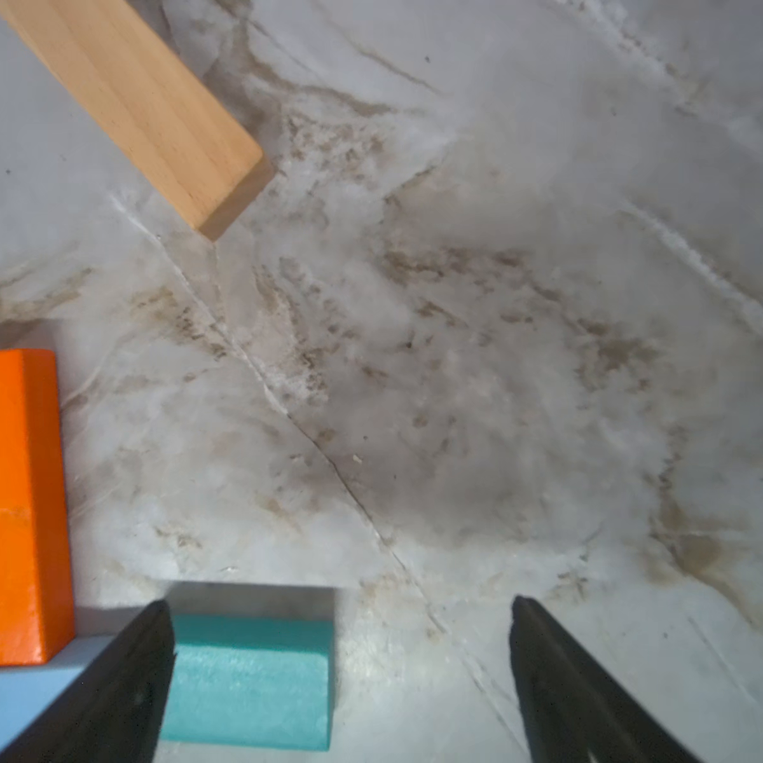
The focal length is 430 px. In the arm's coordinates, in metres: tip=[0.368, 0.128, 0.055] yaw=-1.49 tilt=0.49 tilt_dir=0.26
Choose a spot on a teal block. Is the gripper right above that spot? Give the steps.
Teal block: pixel (252, 681)
Where the gripper would land: (358, 554)
Offset right in the image ≈ -0.030 m
Offset up in the image ≈ -0.031 m
Image right, in the arm's axes = (cos(yaw), sin(yaw)) = (cos(-1.49), sin(-1.49)) = (0.081, -0.997)
Image up, in the arm's axes = (-sin(yaw), cos(yaw)) = (0.997, 0.081)
Move = offset right × image right + offset up × image up = -0.030 × (0.081, -0.997) + (-0.031) × (0.997, 0.081) = (-0.033, 0.027) m
Target = tip + move = (0.368, 0.128) + (-0.033, 0.027) = (0.335, 0.155) m
Length of the move = √((-0.033)² + 0.027²) = 0.043 m
Lined up (within 0.02 m)? 0.043 ≥ 0.02, so no
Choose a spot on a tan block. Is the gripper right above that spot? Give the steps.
Tan block: pixel (138, 100)
Where the gripper would land: (358, 554)
Offset right in the image ≈ -0.064 m
Offset up in the image ≈ 0.125 m
Image right, in the arm's axes = (cos(yaw), sin(yaw)) = (cos(-1.49), sin(-1.49)) = (0.081, -0.997)
Image up, in the arm's axes = (-sin(yaw), cos(yaw)) = (0.997, 0.081)
Move = offset right × image right + offset up × image up = -0.064 × (0.081, -0.997) + 0.125 × (0.997, 0.081) = (0.119, 0.074) m
Target = tip + move = (0.368, 0.128) + (0.119, 0.074) = (0.487, 0.202) m
Length of the move = √(0.119² + 0.074²) = 0.140 m
Lined up (within 0.02 m)? 0.140 ≥ 0.02, so no
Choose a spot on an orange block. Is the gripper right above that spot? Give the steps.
Orange block: pixel (4, 510)
Where the gripper would land: (358, 554)
Offset right in the image ≈ -0.105 m
Offset up in the image ≈ 0.014 m
Image right, in the arm's axes = (cos(yaw), sin(yaw)) = (cos(-1.49), sin(-1.49)) = (0.081, -0.997)
Image up, in the arm's axes = (-sin(yaw), cos(yaw)) = (0.997, 0.081)
Move = offset right × image right + offset up × image up = -0.105 × (0.081, -0.997) + 0.014 × (0.997, 0.081) = (0.005, 0.106) m
Target = tip + move = (0.368, 0.128) + (0.005, 0.106) = (0.373, 0.234) m
Length of the move = √(0.005² + 0.106²) = 0.106 m
Lined up (within 0.02 m)? 0.106 ≥ 0.02, so no
